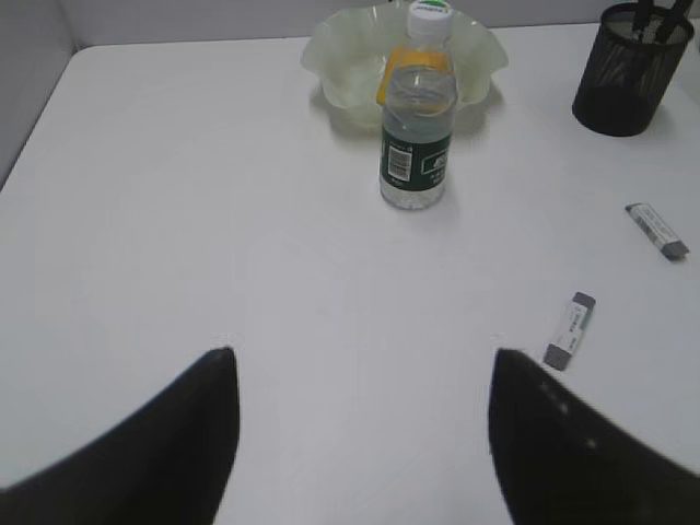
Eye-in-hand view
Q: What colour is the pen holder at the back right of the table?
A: Black
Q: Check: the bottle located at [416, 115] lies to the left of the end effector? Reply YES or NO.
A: NO
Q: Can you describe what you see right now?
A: I see a white table with a clear water bottle in front of a pale bowl holding something orange, a black pen holder, and two small dark-and-white objects on the right, with my dark gripper fingers in the foreground.
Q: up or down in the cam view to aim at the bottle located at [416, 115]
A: up
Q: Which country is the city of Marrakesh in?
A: Morocco
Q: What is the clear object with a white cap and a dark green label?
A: A water bottle
